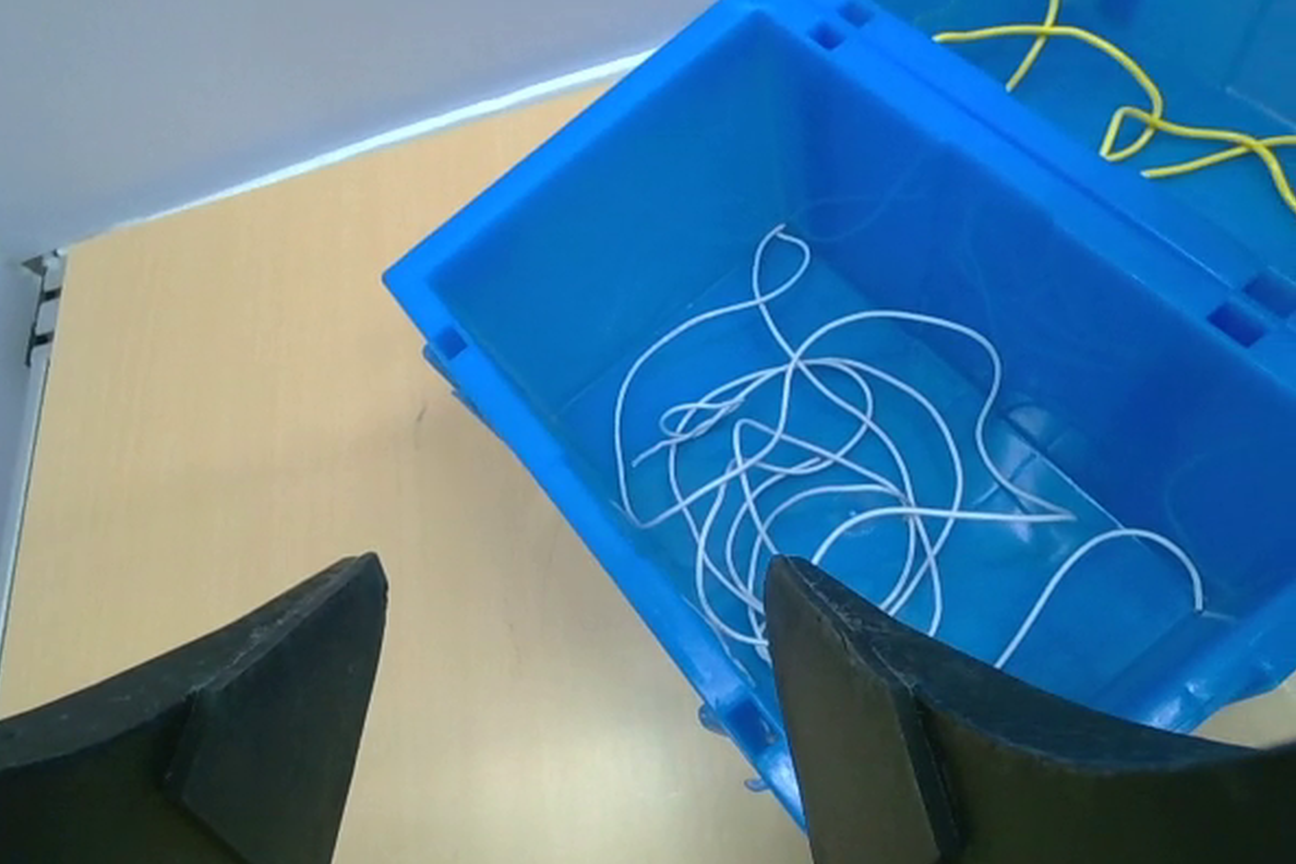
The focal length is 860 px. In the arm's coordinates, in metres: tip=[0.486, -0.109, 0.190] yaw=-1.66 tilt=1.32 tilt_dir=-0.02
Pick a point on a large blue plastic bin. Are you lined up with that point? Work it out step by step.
Large blue plastic bin: at (1135, 315)
Going straight down, the gripper lands at: (649, 646)
Offset right in the picture ≈ 0.122 m
Offset up in the picture ≈ 0.073 m
Picture right, in the arm's axes = (cos(yaw), sin(yaw)) = (cos(-1.66), sin(-1.66)) = (-0.089, -0.996)
Picture up, in the arm's axes = (-sin(yaw), cos(yaw)) = (0.996, -0.089)
Move = offset right × picture right + offset up × picture up = 0.122 × (-0.089, -0.996) + 0.073 × (0.996, -0.089) = (0.062, -0.128) m
Goal = tip + move = (0.486, -0.109) + (0.062, -0.128) = (0.548, -0.237) m
Distance to move = √(0.062² + (-0.128)²) = 0.142 m
Lined up (within 0.02 m)? 0.142 ≥ 0.02, so no
